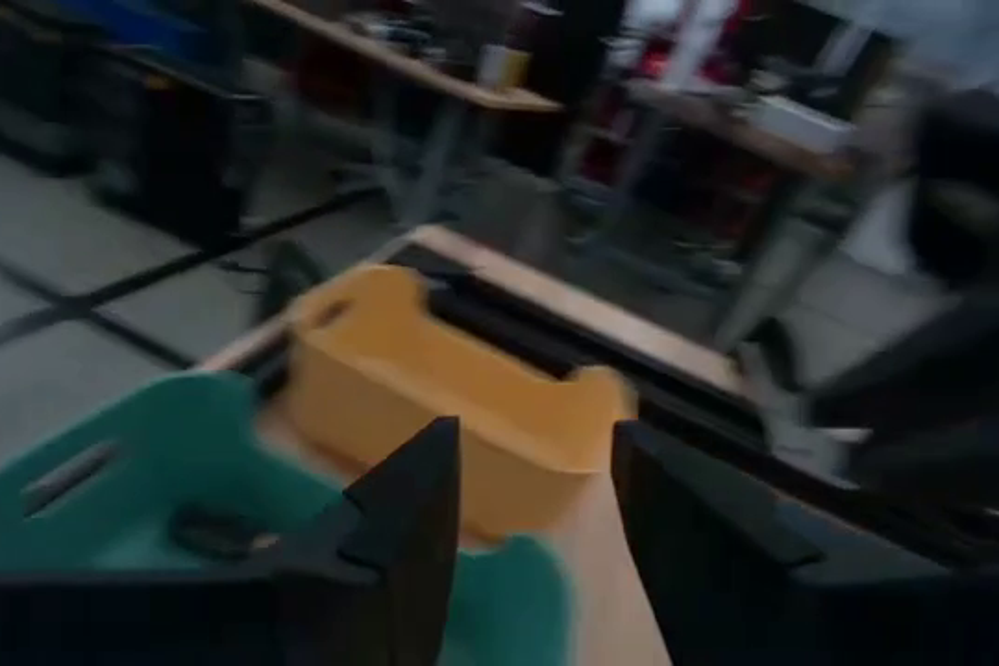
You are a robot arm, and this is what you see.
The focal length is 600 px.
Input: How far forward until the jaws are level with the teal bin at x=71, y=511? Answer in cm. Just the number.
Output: 5.0
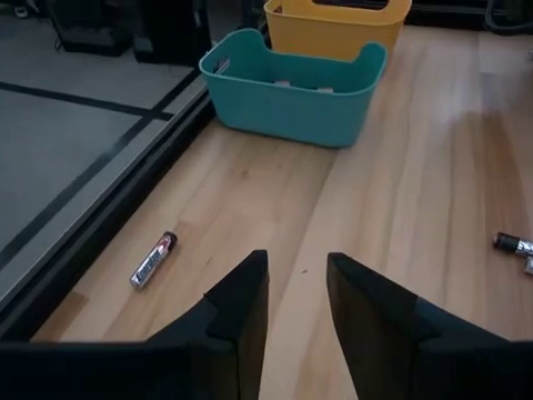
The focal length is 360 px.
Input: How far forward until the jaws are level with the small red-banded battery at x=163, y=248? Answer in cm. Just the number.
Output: 12.0
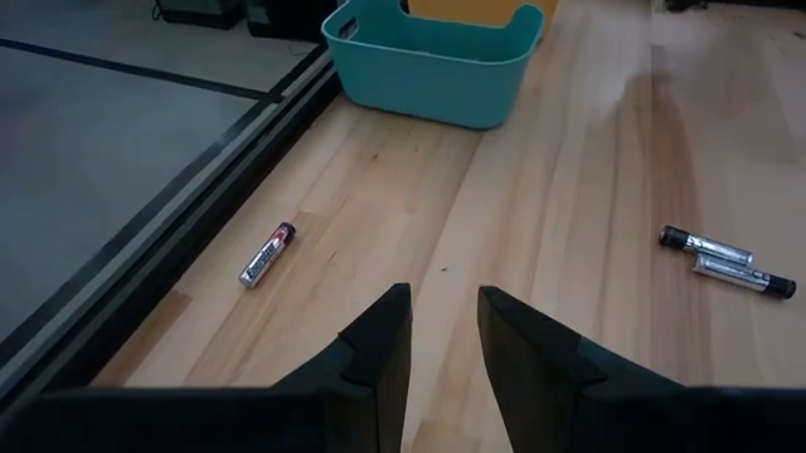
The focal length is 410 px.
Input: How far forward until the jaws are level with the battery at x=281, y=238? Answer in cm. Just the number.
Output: 12.6
